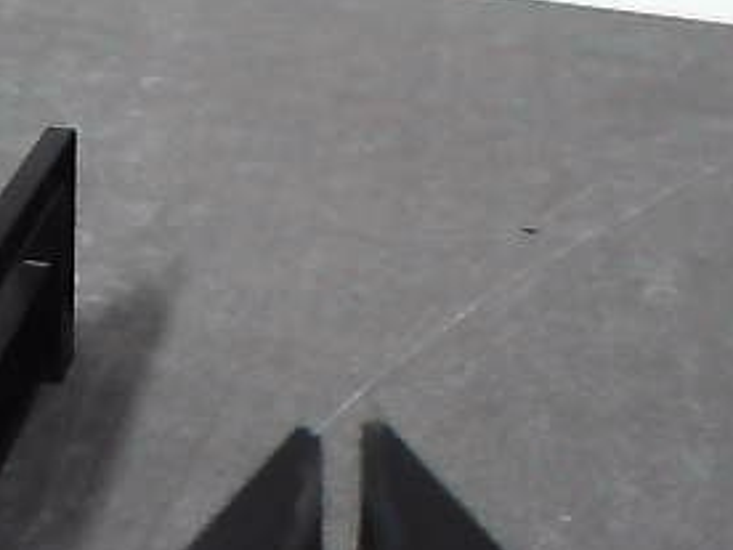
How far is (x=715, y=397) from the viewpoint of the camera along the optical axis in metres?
0.393

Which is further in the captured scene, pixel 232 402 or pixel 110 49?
pixel 110 49

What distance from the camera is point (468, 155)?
0.522 metres

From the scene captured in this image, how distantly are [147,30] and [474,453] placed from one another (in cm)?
33.3

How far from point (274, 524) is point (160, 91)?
45.7cm

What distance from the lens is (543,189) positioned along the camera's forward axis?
504 millimetres

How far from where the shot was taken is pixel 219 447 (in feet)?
1.117

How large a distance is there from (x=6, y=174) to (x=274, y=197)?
4.06 inches

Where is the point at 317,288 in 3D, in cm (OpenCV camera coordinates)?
(-1.7, 0.5, 41.6)

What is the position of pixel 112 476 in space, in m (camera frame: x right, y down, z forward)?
(-0.068, 0.054, 0.324)

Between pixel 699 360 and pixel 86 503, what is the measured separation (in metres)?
0.210

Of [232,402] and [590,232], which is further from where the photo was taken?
[590,232]

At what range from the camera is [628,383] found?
0.392 m

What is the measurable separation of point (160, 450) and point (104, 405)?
2.5 cm

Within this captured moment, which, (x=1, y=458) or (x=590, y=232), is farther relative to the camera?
(x=590, y=232)

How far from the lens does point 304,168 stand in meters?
0.491

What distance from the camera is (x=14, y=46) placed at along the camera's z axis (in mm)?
556

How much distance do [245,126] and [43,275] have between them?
8.10 inches

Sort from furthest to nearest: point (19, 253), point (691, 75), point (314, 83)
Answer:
point (691, 75), point (314, 83), point (19, 253)

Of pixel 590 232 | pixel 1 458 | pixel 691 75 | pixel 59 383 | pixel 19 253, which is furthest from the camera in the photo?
pixel 691 75

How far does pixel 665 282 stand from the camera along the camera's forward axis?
1.481ft

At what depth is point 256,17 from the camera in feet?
2.081

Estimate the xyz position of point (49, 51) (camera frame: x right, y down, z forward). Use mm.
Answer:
(-151, -106, 559)
